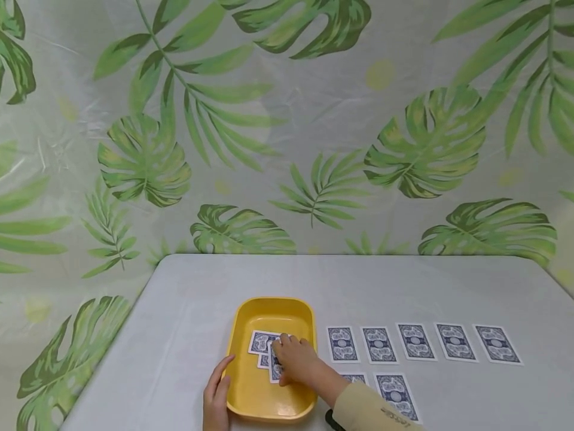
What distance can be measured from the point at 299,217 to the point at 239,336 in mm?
341

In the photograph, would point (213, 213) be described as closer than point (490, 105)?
No

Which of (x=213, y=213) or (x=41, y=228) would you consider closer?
(x=41, y=228)

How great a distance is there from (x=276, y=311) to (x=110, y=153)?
1.763 feet

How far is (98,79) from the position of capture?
51.6 centimetres

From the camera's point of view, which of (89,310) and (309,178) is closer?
(89,310)

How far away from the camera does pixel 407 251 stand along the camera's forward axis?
811 mm

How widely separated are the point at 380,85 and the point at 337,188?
0.795ft

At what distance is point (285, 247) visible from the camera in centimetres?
81.9

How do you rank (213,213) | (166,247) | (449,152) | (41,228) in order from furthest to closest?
(166,247), (213,213), (449,152), (41,228)

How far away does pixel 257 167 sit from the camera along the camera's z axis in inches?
26.01

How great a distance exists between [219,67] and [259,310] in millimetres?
551

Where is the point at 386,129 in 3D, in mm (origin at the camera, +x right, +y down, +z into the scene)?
(197, -191, 604)

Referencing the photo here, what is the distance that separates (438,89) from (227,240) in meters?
0.61

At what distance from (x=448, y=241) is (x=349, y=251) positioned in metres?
0.24

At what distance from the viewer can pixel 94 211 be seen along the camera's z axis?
54.4 cm

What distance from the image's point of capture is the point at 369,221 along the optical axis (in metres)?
0.75

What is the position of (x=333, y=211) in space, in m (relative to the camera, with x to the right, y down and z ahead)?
(0.112, -0.010, 0.733)

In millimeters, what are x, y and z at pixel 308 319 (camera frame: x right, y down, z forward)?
(44, 248, 625)

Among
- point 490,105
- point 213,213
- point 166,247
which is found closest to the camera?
point 490,105

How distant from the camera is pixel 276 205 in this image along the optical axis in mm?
722

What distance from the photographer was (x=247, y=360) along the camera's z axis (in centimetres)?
56.4

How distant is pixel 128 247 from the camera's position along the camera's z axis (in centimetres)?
65.3
